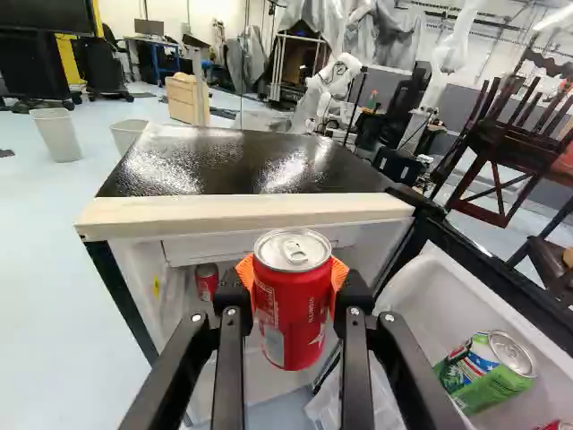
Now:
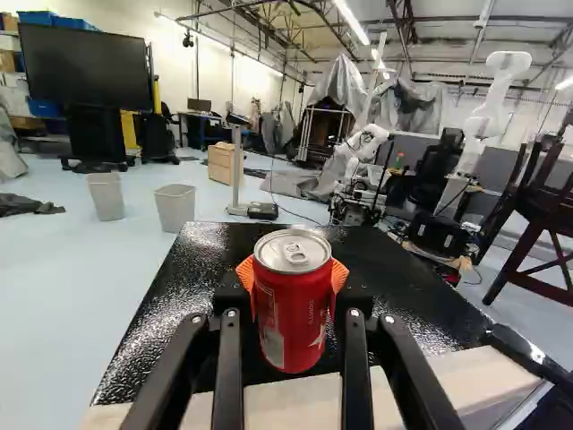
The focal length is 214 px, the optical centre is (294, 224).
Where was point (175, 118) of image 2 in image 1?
[122, 45]
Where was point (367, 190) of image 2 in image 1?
[338, 129]
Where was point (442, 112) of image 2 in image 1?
[419, 45]
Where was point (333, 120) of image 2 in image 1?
[308, 51]
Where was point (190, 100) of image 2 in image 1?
[137, 21]
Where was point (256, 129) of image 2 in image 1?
[221, 60]
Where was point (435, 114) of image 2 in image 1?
[413, 47]
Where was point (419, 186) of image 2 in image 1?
[388, 126]
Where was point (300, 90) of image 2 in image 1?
[270, 12]
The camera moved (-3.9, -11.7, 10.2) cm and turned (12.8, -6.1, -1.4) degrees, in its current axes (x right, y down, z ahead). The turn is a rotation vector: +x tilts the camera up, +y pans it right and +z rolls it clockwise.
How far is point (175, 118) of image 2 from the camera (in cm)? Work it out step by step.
Match in image 1: (122, 45)
Lens distortion: too large to triangulate
Depth ≈ 608.3 cm
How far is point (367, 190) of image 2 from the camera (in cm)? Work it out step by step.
Match in image 1: (338, 129)
Lens distortion: small
With the camera's turn undone = (338, 129) rotated by (-12.8, 6.1, 1.4) degrees = (360, 181)
Disparity in y = 181 - 190 = -9 px, too small to triangulate
Depth ≈ 232.6 cm
